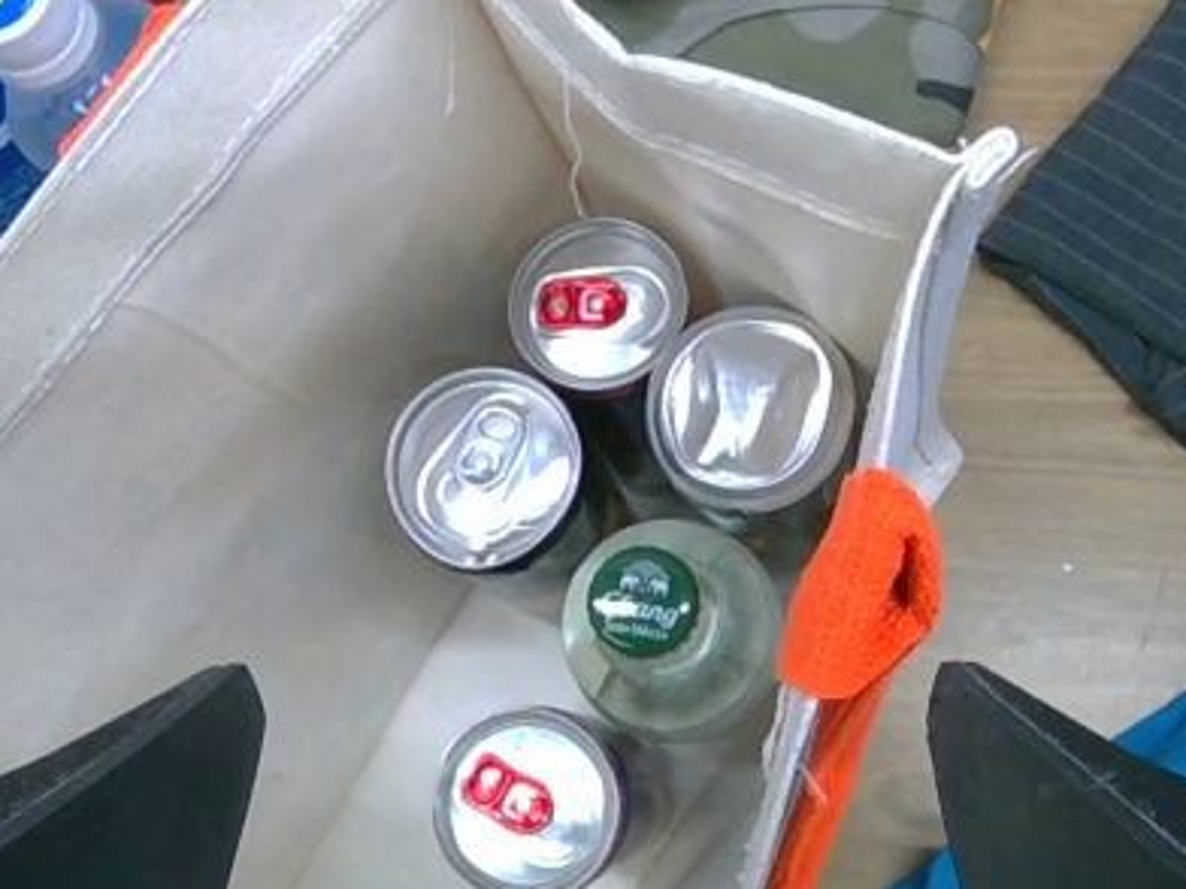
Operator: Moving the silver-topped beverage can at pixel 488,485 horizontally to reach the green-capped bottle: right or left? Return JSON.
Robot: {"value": "right"}
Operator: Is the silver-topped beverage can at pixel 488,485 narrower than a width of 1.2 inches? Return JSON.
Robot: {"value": false}
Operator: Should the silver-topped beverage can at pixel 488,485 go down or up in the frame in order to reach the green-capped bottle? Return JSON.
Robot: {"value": "down"}
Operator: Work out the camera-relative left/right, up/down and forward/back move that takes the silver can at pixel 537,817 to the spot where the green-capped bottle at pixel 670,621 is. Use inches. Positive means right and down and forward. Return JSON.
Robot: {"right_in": 1.4, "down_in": -2.1, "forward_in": -1.2}
